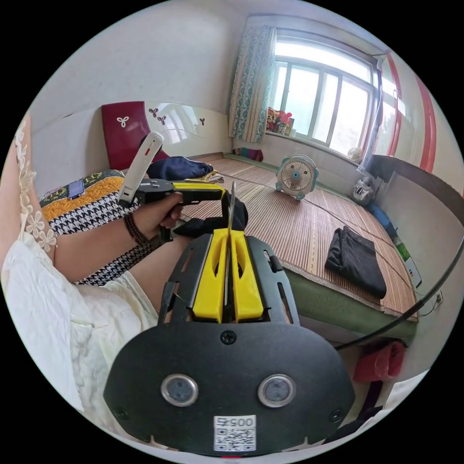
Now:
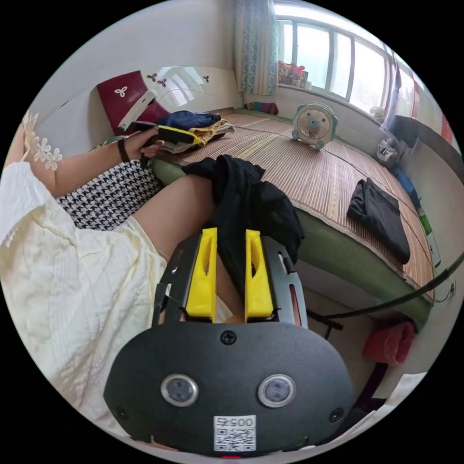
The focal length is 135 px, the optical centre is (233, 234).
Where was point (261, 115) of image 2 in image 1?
[248, 161]
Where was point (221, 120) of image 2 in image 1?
[213, 171]
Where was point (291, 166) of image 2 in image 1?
[274, 222]
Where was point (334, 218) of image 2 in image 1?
[313, 271]
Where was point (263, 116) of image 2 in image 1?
[249, 163]
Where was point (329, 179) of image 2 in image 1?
[309, 232]
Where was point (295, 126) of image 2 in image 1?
[279, 178]
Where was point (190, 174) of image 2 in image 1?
[185, 234]
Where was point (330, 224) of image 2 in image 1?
[310, 278]
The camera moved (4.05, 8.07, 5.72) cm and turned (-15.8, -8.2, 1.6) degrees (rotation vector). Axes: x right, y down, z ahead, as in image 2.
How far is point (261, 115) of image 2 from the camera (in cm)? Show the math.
Same point in image 1: (248, 161)
Lens distortion: too large to triangulate
Depth by eye: about 165.6 cm
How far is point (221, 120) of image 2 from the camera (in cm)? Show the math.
Same point in image 1: (213, 171)
Lens distortion: too large to triangulate
Depth by eye: about 77.0 cm
